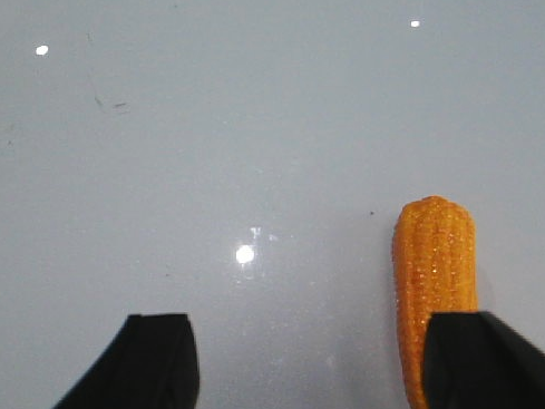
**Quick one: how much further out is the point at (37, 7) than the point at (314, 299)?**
About 231 millimetres.

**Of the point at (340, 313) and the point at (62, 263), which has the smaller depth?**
The point at (340, 313).

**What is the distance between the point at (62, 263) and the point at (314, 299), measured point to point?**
About 175 millimetres.

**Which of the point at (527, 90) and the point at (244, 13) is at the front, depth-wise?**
The point at (527, 90).

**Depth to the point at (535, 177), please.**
About 366 millimetres.

